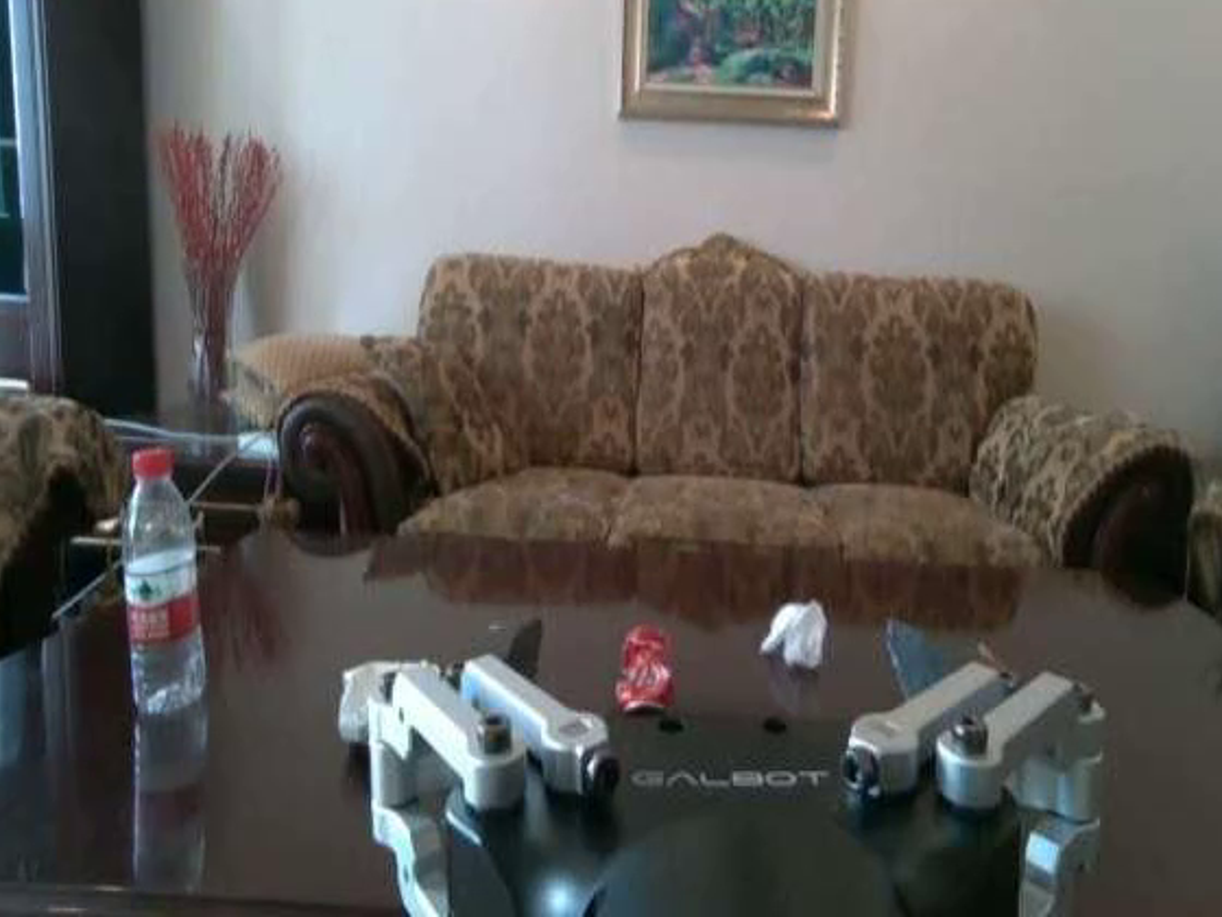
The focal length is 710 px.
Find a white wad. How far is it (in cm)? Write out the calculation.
Location: (795, 632)
Edge pixels: (772, 620), (824, 643)
Size in the image = sqrt((824 - 772)^2 + (643 - 620)^2) = 57 px
Actual size: about 7.0 cm
Distance from the camera = focal length * actual size / size in the image = 710 * 7.0 / 57 = 87.2 cm
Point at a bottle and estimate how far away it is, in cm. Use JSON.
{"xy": [162, 577], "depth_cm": 73.3}
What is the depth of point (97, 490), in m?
1.401
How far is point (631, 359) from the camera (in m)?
2.343
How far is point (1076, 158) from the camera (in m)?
2.538
